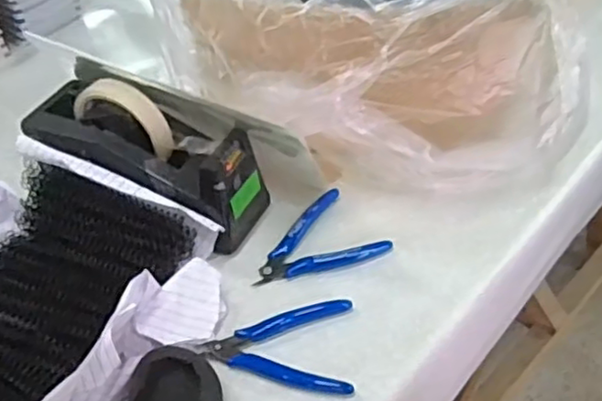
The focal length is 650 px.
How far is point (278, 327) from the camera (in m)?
0.51
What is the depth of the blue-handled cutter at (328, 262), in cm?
58.5
